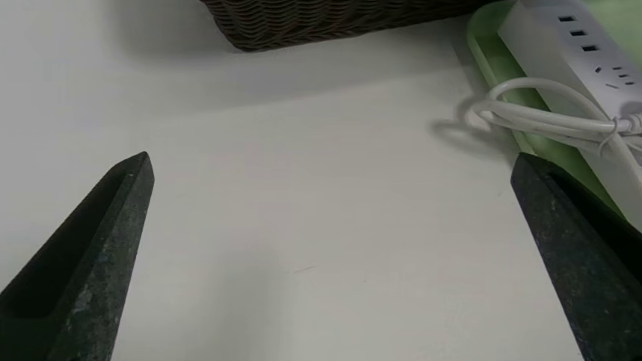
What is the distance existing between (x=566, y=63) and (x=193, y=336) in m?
0.269

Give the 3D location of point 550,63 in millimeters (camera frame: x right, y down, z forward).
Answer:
(143, -73, 310)

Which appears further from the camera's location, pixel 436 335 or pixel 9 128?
pixel 9 128

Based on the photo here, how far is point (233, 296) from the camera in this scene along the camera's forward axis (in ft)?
0.858

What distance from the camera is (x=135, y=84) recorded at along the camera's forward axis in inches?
13.22

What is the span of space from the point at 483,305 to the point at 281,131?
0.159 metres

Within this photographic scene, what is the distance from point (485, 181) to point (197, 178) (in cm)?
17.8

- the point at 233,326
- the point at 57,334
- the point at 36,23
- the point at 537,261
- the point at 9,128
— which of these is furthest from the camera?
the point at 36,23

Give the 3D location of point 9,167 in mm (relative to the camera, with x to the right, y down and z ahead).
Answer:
(-203, -9, 300)

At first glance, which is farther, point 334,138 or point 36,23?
point 36,23

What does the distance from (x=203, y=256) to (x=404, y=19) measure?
0.223 m

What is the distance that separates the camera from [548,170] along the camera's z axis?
11.2 cm

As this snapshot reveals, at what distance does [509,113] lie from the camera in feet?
0.912

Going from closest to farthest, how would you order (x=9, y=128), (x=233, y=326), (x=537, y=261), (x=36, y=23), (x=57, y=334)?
(x=57, y=334)
(x=233, y=326)
(x=537, y=261)
(x=9, y=128)
(x=36, y=23)

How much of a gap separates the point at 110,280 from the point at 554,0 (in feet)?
1.130

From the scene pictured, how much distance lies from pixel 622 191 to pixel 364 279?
146 millimetres

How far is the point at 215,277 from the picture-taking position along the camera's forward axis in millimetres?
267

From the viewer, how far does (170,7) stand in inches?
14.78

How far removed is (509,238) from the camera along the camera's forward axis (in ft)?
0.928

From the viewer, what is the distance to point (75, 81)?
33.7cm

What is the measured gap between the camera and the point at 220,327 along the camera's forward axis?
0.830 ft

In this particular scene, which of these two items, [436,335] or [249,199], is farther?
[249,199]

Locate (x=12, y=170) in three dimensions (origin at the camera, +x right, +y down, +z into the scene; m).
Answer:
(-0.200, -0.006, 0.298)
